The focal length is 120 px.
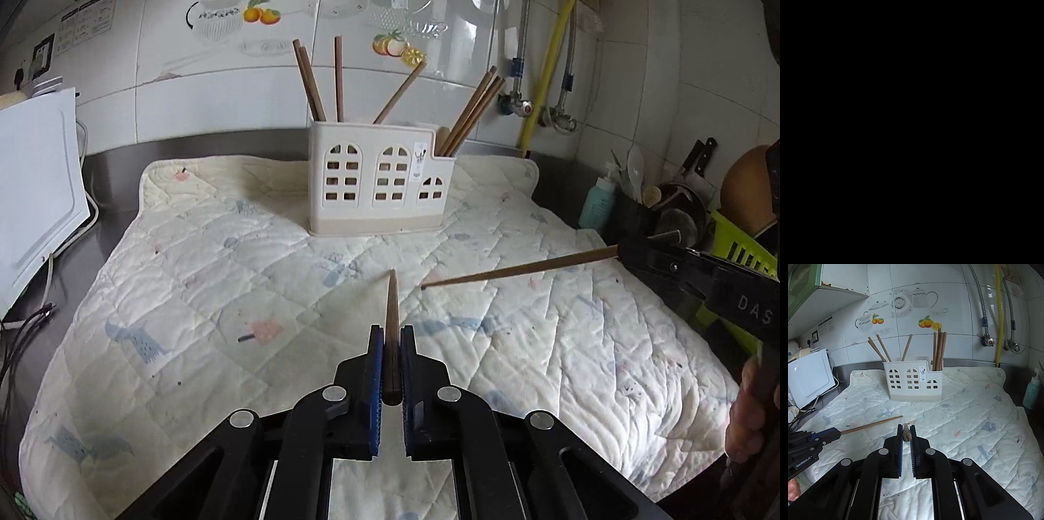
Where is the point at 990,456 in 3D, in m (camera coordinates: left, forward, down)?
(-0.163, 0.196, 0.133)

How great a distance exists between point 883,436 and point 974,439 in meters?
0.222

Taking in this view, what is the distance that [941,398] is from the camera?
0.416 meters

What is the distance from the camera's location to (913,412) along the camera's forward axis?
0.365 metres

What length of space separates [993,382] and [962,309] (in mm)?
343

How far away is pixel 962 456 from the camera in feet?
0.688

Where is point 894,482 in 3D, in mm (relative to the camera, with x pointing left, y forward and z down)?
(35, 170, 161)

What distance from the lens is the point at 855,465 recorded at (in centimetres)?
6.2

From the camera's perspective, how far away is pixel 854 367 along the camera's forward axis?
2.016ft

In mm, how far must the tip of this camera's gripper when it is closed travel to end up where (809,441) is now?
167

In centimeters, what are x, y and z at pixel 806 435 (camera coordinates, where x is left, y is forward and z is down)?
(18.8, 13.4, 7.4)

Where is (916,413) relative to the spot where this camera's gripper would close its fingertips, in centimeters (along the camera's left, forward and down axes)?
(-1.4, 23.1, 2.1)

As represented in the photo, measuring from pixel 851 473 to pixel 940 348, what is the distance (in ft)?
1.026

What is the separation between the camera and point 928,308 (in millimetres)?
425

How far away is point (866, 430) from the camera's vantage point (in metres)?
0.298

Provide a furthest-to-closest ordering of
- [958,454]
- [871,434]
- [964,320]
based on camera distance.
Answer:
[964,320]
[871,434]
[958,454]

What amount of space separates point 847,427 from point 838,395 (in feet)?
0.959

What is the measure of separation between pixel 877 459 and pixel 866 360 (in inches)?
24.64

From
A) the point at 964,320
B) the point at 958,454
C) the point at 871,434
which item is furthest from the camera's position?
the point at 964,320

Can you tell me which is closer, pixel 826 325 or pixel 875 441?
pixel 875 441

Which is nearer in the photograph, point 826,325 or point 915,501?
point 915,501

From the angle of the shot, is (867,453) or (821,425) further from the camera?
(821,425)

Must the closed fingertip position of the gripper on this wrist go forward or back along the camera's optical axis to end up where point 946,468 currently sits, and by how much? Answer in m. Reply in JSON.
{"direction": "back", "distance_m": 0.066}

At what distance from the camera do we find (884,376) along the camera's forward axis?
57.6cm

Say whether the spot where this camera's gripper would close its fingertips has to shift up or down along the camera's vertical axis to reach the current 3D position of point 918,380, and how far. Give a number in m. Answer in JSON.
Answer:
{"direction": "up", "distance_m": 0.080}

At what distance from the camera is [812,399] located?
47.1 centimetres

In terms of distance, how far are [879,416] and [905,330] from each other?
0.384 metres
